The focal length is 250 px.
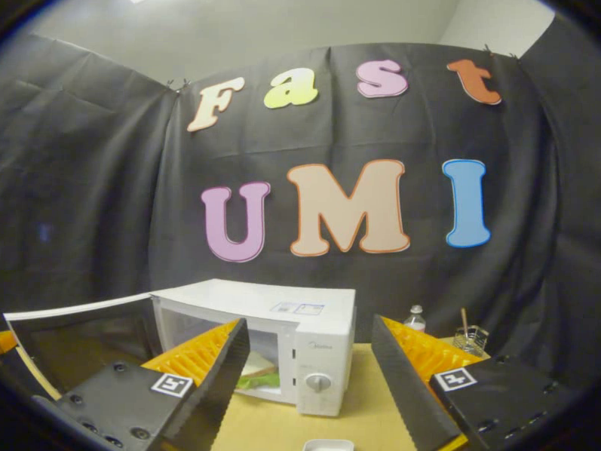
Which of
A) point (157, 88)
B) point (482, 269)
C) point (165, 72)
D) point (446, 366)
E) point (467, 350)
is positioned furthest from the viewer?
point (157, 88)

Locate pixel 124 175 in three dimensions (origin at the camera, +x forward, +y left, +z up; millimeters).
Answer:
(834, 778, 245)

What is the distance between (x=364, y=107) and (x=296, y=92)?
27.3 cm

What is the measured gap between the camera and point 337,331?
0.313 metres

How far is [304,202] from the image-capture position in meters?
0.744

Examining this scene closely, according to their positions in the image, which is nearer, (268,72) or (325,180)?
(325,180)

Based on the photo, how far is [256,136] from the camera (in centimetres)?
81.8

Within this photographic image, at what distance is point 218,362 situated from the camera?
0.093 metres

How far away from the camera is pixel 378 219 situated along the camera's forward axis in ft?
2.210

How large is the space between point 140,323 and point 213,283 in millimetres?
272

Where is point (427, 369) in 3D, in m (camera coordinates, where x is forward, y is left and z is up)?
(0.078, -0.056, -0.074)

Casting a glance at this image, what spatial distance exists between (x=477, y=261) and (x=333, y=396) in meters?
0.588

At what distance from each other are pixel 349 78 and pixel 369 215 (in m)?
0.593

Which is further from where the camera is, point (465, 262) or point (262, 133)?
point (262, 133)

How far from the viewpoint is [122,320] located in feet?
1.079

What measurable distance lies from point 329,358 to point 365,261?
41.5 cm

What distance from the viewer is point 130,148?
2.748 ft

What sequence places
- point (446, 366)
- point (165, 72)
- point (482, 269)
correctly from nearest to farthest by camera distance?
1. point (446, 366)
2. point (482, 269)
3. point (165, 72)

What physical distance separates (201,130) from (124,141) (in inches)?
14.86

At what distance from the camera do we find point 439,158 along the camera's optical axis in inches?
24.60

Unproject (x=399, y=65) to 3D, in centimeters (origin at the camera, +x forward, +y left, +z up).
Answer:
(66.8, -37.4, 69.6)

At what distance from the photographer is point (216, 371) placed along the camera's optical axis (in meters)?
0.085
